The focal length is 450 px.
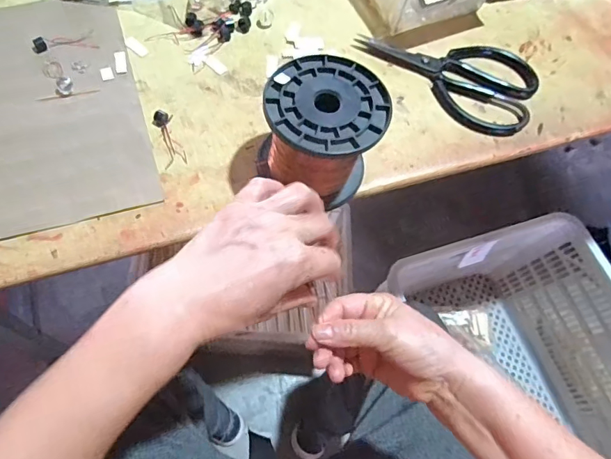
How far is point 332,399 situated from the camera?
86.0 centimetres

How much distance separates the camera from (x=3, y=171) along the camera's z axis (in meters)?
0.378

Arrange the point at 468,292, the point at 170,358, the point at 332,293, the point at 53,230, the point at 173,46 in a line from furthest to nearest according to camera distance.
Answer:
the point at 468,292 → the point at 332,293 → the point at 173,46 → the point at 53,230 → the point at 170,358

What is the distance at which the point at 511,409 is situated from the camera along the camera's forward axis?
1.138 feet

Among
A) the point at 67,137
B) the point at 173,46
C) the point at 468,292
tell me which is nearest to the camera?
the point at 67,137

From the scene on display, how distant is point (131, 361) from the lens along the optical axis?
0.809 feet

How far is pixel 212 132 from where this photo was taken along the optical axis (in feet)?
1.403

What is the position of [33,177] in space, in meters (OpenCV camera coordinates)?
(-0.245, -0.046, 0.380)

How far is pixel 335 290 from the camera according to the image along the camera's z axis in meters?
0.976

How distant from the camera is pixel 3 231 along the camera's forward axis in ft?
1.161

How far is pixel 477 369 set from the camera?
0.356 meters

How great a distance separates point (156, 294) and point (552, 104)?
446mm

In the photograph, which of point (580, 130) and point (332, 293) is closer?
point (580, 130)

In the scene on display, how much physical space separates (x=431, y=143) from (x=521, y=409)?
24.4 centimetres

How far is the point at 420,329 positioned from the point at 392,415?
0.260m

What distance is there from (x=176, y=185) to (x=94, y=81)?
149mm

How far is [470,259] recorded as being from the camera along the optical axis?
37.87 inches

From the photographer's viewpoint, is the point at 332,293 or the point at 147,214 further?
the point at 332,293

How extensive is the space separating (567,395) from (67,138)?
3.933 ft

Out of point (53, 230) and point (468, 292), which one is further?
point (468, 292)

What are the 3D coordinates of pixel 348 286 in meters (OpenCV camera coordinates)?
(0.084, 0.119, 0.961)

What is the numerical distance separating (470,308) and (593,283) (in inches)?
11.37

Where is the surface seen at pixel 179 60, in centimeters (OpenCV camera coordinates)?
(-13.4, -17.6, 46.1)
